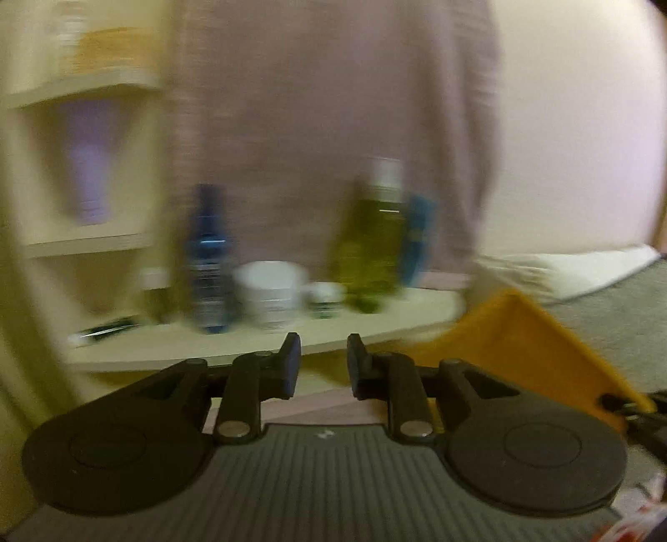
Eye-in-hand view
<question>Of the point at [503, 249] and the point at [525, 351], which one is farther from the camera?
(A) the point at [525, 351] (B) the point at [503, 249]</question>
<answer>(B)</answer>
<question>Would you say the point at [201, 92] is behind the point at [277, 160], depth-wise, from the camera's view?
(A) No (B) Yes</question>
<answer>(A)</answer>
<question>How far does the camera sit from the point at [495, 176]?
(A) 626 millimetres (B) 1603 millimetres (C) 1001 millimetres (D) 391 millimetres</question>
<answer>(D)</answer>
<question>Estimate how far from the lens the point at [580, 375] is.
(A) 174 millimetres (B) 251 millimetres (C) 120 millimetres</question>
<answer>(B)</answer>
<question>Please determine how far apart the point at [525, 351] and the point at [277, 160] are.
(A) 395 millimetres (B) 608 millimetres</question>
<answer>(A)</answer>
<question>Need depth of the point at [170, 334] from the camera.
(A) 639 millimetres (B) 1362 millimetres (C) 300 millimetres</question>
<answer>(C)</answer>
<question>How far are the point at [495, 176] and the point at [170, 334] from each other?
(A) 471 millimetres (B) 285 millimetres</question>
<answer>(A)</answer>
